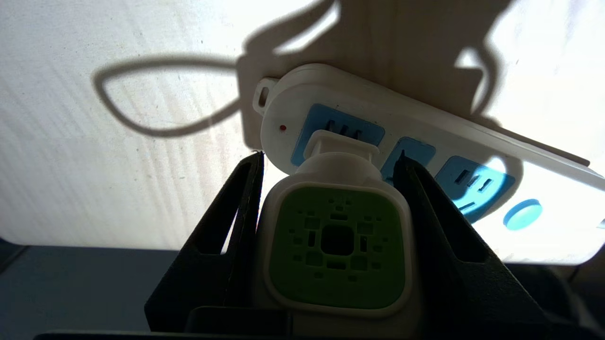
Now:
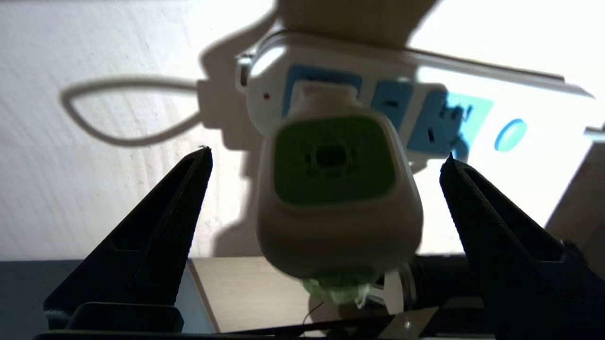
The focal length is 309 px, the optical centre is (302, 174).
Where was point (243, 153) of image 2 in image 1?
hidden
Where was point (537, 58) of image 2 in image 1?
out of view
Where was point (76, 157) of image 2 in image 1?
[86, 150]
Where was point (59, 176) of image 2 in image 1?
[73, 169]
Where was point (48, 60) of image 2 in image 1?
[46, 51]
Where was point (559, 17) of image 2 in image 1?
out of view
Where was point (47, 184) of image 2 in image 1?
[63, 176]
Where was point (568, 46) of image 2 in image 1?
out of view
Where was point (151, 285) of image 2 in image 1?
on the gripper
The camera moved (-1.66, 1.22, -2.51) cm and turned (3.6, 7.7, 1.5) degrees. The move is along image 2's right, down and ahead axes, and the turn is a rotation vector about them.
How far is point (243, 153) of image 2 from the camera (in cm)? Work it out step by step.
In image 1: hidden, so can't triangulate
Depth by eye ≈ 21.5 cm
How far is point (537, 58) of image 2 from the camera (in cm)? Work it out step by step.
In image 1: out of view, so can't triangulate
Depth by eye ≈ 17.0 cm
